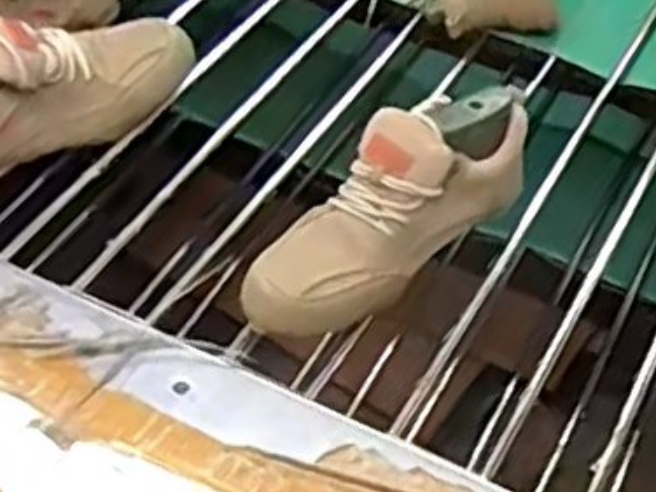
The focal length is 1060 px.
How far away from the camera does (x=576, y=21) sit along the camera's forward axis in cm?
110.1

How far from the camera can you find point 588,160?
52.16 inches

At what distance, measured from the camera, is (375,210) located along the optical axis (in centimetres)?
81.0

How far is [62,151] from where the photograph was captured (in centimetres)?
99.8

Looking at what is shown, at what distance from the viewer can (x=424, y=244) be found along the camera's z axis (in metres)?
0.82

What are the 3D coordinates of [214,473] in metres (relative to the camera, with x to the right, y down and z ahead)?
(-0.072, 0.147, 0.716)

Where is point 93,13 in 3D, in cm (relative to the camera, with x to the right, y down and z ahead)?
(-23.3, -23.5, 108.9)

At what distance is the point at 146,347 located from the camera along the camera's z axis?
79.3 centimetres

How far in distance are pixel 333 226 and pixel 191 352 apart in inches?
5.52

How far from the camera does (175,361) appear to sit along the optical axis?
2.570ft

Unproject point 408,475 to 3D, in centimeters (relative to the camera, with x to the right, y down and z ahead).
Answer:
(5.4, 15.0, 70.6)

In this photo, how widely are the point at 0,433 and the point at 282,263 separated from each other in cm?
22.5

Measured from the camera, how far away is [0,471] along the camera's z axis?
737mm

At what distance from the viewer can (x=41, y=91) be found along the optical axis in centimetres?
94.6

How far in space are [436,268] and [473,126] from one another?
47.2cm

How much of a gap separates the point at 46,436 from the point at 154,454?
7.8 centimetres
